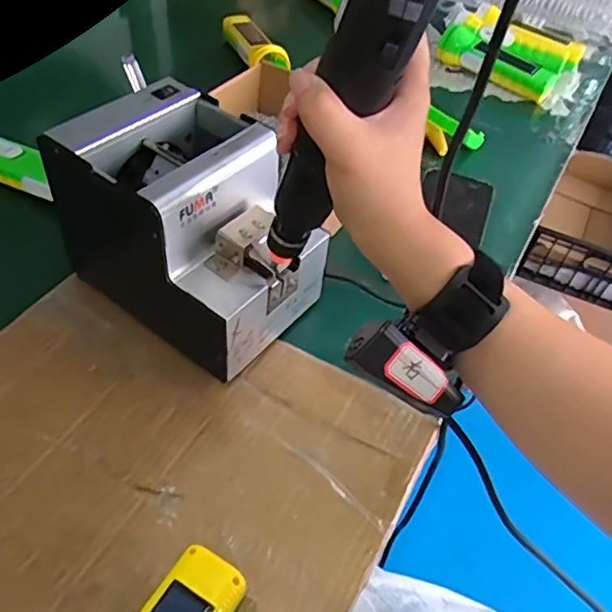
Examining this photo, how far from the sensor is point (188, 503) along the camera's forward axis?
15.63 inches

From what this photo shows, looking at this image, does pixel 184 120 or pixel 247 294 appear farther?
pixel 184 120

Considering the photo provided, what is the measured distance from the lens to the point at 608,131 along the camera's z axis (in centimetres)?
146.4

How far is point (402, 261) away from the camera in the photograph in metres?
0.327

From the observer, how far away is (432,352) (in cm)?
34.1

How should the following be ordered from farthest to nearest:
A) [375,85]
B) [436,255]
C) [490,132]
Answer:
[490,132], [436,255], [375,85]

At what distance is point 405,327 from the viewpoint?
1.124ft

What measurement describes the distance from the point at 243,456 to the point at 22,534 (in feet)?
0.483

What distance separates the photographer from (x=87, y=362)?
18.35 inches

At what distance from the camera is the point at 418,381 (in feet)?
1.114

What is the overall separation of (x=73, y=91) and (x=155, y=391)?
2.556 feet

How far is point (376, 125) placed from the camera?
29.7 centimetres

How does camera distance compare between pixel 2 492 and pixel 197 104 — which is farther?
pixel 197 104

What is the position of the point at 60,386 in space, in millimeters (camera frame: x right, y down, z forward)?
(-185, 61, 446)

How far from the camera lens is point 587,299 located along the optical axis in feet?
3.890

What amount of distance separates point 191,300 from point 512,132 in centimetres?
51.8

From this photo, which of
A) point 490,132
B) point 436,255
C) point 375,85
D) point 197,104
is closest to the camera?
point 375,85

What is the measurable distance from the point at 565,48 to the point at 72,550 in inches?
33.86

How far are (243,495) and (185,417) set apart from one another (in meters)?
0.076

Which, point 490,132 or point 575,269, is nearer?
point 490,132

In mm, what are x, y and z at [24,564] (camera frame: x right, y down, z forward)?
(-171, 157, 359)

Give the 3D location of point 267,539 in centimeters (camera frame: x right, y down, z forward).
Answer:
(-2.5, 15.2, 38.5)

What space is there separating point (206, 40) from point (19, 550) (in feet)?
3.284
